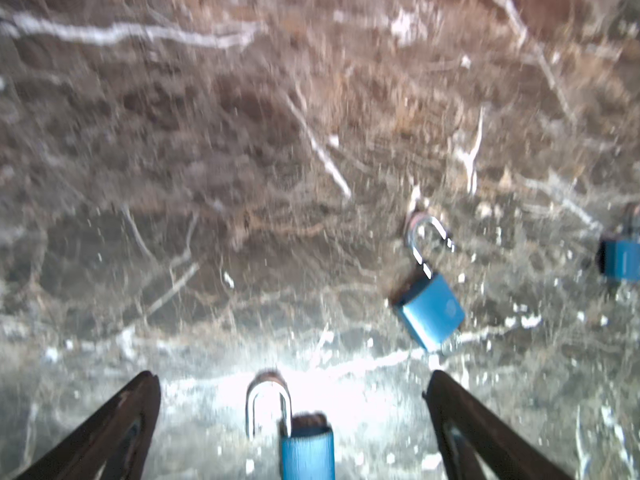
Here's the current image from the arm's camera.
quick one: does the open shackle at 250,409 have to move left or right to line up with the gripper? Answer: right
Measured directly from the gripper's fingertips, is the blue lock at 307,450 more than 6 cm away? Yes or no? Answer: yes
